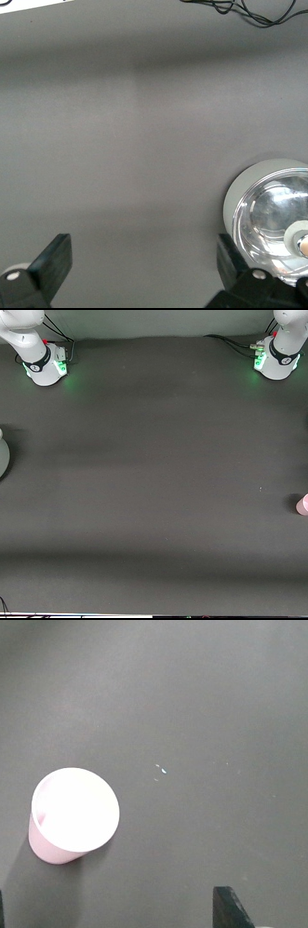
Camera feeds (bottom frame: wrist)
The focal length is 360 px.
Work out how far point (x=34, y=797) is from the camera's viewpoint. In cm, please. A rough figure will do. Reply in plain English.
The camera sees point (x=34, y=797) at a depth of 30 centimeters.
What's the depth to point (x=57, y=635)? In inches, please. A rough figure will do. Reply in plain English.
Point (x=57, y=635) appears at a camera distance of 20 inches.
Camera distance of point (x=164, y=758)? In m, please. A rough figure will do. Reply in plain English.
In this image, the depth of point (x=164, y=758) is roughly 0.48 meters.
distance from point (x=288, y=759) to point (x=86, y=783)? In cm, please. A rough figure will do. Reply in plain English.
Going straight from point (x=288, y=759) to point (x=86, y=783) covers 39 centimeters.
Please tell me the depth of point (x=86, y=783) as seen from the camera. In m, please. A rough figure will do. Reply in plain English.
The z-distance from the camera to point (x=86, y=783) is 0.33 meters.
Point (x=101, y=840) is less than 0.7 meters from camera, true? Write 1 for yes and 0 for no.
1
